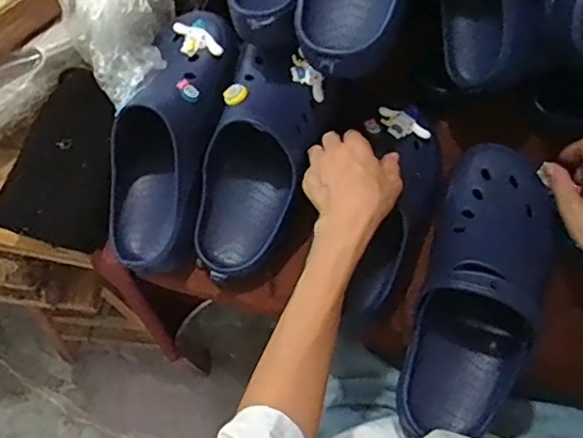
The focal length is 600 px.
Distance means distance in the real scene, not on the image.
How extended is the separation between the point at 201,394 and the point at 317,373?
84.9 centimetres

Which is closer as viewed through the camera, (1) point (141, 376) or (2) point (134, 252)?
(2) point (134, 252)

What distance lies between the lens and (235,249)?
629 millimetres

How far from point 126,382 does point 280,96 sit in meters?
0.876

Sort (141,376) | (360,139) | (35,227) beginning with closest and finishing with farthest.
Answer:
(360,139)
(35,227)
(141,376)

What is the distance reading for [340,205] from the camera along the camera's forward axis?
0.521 m

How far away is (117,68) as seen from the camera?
0.616m

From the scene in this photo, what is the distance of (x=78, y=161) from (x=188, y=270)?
168 millimetres

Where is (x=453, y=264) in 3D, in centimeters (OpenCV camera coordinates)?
(14.5, 4.1, 53.7)

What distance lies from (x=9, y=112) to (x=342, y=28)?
363 millimetres

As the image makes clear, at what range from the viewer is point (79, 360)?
1.289m

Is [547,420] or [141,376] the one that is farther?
[141,376]

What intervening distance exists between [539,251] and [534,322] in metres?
0.100

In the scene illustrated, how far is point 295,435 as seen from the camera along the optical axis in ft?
1.446

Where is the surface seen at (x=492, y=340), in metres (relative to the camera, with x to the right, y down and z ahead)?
(0.201, 0.121, 0.598)

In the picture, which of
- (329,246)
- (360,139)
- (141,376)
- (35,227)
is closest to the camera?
(329,246)

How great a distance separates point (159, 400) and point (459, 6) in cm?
97.6

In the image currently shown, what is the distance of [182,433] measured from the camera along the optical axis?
124.0cm

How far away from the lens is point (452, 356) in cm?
58.5

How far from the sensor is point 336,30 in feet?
1.822

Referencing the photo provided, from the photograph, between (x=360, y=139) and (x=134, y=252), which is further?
(x=134, y=252)

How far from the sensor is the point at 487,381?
580 mm

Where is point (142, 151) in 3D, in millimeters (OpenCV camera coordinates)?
(-166, -76, 669)
